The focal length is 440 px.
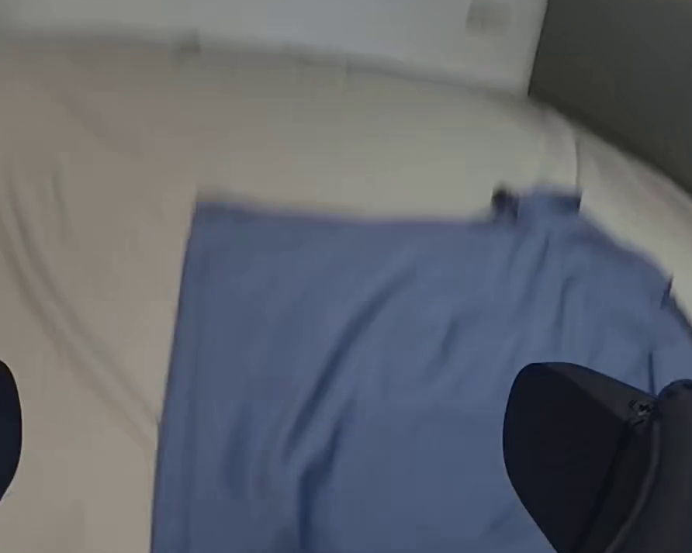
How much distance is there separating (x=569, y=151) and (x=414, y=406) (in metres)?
0.946

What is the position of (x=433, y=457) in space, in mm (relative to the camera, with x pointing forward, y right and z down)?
(343, 72, 148)

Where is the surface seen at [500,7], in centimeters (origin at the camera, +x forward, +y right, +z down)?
(137.3, 62.1, -94.4)

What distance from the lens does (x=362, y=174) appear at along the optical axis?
0.696 meters

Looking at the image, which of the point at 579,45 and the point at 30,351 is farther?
the point at 579,45

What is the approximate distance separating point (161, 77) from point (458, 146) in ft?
2.302

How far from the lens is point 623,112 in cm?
113.9

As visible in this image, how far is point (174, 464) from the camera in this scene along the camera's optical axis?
28.5 centimetres

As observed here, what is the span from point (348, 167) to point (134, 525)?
593 millimetres

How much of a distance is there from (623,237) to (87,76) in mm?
1161

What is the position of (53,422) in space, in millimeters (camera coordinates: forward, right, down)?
(275, -207, 124)

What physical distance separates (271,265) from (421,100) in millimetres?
860

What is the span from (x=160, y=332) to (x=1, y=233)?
0.764 ft

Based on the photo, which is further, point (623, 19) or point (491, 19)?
point (491, 19)

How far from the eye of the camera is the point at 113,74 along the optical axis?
84.0cm

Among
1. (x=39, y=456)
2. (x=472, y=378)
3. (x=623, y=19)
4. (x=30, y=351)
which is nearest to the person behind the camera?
(x=39, y=456)

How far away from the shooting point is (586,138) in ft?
3.908

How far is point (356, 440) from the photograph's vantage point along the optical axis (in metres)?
0.342

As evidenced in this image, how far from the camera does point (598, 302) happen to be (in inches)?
21.42

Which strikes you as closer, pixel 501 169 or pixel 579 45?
pixel 501 169

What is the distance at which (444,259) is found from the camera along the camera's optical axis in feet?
1.828

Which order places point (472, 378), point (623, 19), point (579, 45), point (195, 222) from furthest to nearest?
point (579, 45) → point (623, 19) → point (195, 222) → point (472, 378)

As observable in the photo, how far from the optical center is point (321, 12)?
126.2 centimetres
